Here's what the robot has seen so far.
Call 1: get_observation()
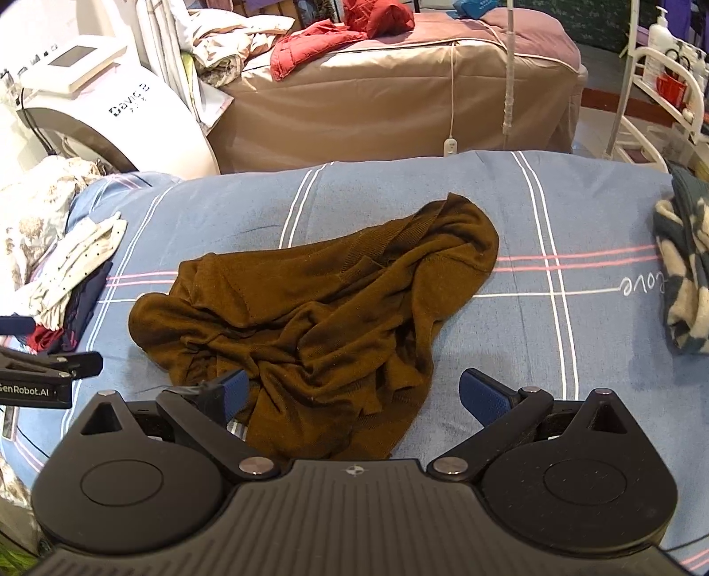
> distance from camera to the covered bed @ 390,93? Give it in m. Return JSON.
{"value_m": 0.920}
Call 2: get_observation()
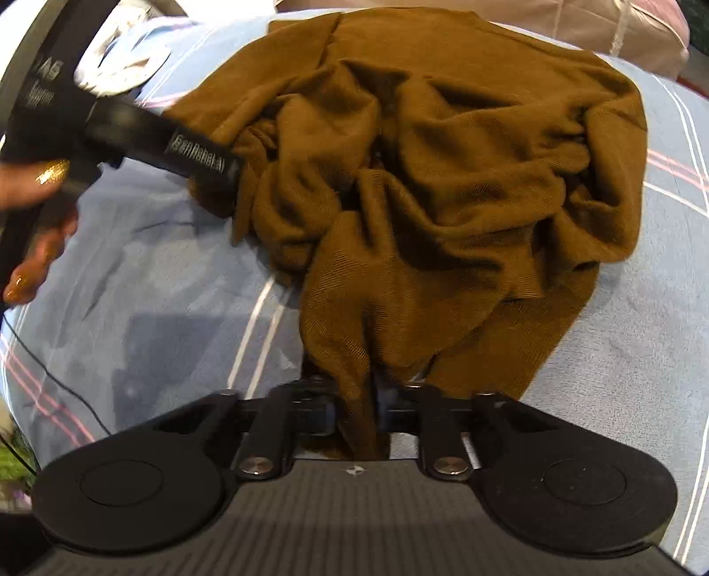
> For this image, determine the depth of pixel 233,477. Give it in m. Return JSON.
{"value_m": 0.054}
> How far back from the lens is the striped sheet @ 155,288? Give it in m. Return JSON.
{"value_m": 0.216}
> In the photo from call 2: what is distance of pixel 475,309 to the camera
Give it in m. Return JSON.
{"value_m": 0.152}
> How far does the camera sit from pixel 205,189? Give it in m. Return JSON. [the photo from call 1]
{"value_m": 0.496}
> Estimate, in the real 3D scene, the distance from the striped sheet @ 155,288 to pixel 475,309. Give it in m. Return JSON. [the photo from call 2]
{"value_m": 0.219}
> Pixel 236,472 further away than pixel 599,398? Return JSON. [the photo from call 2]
{"value": false}
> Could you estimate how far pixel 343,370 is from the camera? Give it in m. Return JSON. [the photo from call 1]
{"value_m": 0.270}
